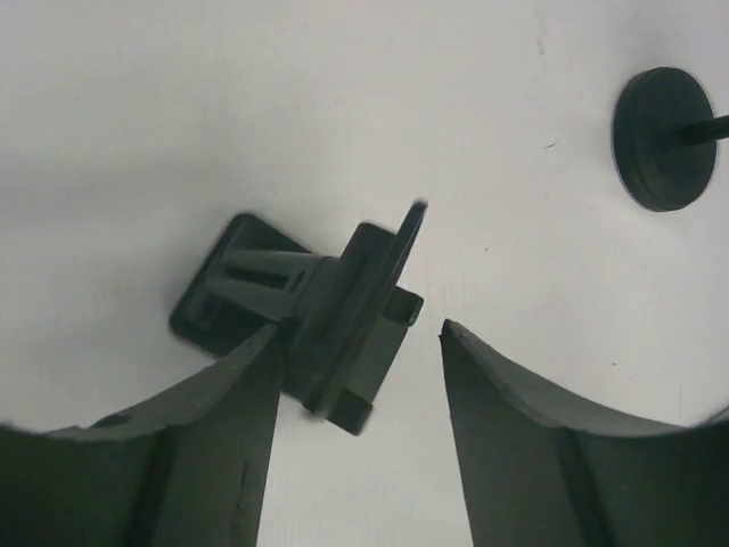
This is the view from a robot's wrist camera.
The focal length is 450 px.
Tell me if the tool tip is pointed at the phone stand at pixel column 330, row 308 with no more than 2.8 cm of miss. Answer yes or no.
yes
